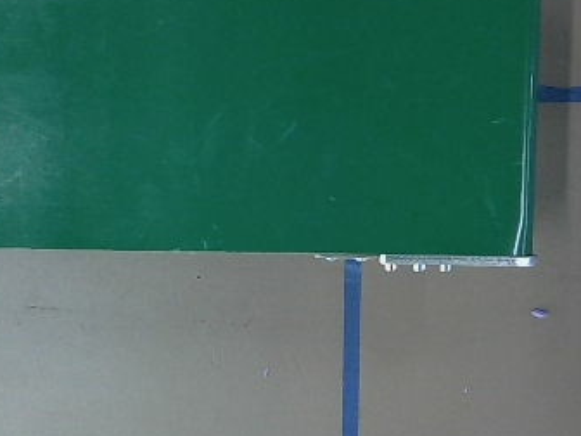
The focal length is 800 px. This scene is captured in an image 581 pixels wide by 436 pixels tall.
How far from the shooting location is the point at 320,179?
1.332 ft

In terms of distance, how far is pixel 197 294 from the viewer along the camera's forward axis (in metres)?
0.485

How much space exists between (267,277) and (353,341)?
6.5 centimetres

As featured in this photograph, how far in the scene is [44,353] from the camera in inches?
19.33

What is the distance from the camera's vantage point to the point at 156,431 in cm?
49.5

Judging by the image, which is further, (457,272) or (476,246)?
(457,272)

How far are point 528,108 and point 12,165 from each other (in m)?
0.262

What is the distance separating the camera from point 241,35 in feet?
1.313

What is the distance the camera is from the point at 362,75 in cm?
40.1

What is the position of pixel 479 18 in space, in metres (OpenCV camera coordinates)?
(0.095, -0.100, 0.396)

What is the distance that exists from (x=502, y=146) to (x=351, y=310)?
0.466 ft

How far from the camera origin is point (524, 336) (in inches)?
19.07

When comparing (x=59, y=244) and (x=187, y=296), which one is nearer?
(x=59, y=244)

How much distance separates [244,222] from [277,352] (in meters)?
0.114

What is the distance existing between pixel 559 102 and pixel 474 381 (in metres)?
0.176

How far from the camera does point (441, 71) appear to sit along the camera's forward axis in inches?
15.74

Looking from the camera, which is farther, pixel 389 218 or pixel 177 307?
pixel 177 307

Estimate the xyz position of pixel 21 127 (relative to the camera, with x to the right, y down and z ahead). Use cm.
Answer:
(-13.5, -4.6, 40.6)

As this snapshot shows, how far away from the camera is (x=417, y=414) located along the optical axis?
49.1 centimetres

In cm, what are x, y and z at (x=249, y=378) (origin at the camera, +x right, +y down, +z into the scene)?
(-2.5, 9.7, 49.0)

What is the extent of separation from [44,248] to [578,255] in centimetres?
30.6
